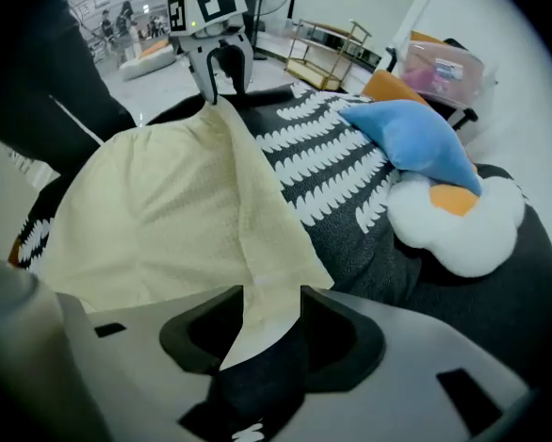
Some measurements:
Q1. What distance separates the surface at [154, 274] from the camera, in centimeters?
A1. Roughly 12.4 cm.

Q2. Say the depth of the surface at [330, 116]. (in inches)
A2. Maybe 9.9 in.

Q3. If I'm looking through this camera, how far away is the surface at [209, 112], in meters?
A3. Close to 0.205 m.

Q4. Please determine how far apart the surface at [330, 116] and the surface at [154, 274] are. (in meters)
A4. Estimated: 0.399 m.

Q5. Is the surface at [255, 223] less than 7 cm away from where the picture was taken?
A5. No

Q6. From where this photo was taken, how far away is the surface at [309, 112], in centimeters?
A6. Roughly 26.3 cm from the viewpoint.

